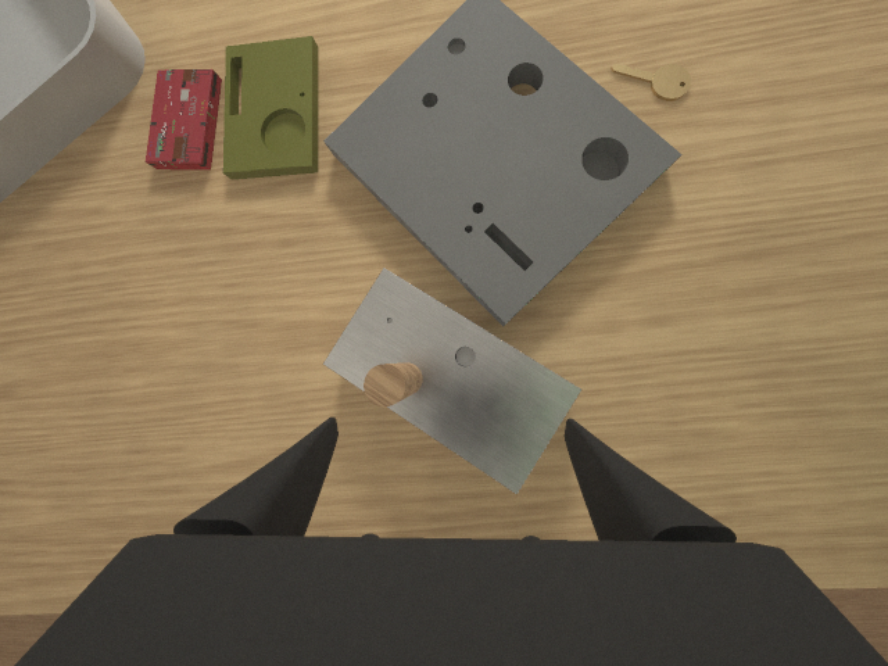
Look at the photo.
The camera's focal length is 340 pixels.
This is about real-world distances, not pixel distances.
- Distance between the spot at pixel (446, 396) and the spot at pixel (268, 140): 261 millimetres
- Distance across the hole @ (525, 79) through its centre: 26 millimetres
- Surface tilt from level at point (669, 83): 0°
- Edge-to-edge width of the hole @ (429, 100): 12 millimetres
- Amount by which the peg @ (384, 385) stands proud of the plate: 56 millimetres
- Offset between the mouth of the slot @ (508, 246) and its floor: 18 millimetres
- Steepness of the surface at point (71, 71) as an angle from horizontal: 89°
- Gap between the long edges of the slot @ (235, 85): 10 millimetres
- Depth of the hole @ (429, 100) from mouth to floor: 9 millimetres
